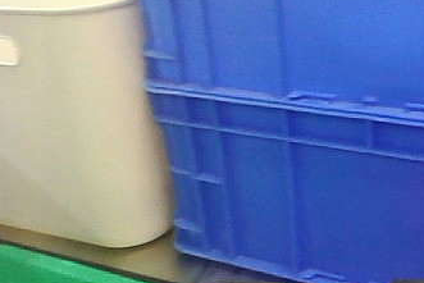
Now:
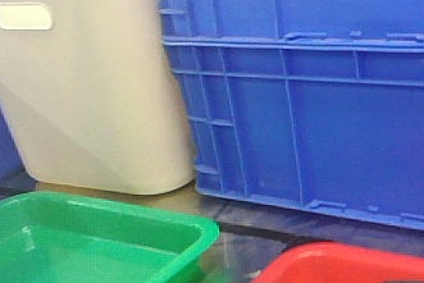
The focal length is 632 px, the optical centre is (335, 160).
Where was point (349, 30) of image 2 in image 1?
[362, 94]
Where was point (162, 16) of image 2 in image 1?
[146, 58]
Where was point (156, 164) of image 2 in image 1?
[129, 215]
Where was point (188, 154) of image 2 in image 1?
[166, 204]
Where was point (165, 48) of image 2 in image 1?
[149, 94]
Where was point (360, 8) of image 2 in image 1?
[378, 73]
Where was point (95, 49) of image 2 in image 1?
[67, 90]
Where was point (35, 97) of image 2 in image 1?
out of view
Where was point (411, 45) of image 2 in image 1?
out of view
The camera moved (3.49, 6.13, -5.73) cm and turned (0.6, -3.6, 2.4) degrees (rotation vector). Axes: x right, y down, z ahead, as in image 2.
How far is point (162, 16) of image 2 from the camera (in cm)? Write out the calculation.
In image 1: (146, 58)
Lens distortion: small
Without the rotation = (146, 58) rotated by (-0.6, 3.6, -2.4) degrees = (185, 73)
Parallax in y = 73 − 16 = 57 px
Pixels from centre = 73 − 160 = -87 px
Depth = (focal length × move down − pixels from centre × move ahead) ÷ parallax = (632 × 6.13 − (-87) × (-5.73)) ÷ 57 = (3874.16 − 498.51) ÷ 57 = 3375.65 ÷ 57 = 59.2 cm
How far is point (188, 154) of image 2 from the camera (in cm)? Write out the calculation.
In image 1: (166, 204)
Lens distortion: small
Without the rotation = (166, 204) rotated by (-0.6, 3.6, -2.4) degrees = (210, 216)
Parallax in y = 216 − 154 = 62 px
Pixels from centre = 216 − 160 = 56 px
Depth = (focal length × move down − pixels from centre × move ahead) ÷ parallax = (632 × 6.13 − 56 × (-5.73)) ÷ 62 = (3874.16 − (-320.88)) ÷ 62 = 4195.04 ÷ 62 = 67.7 cm
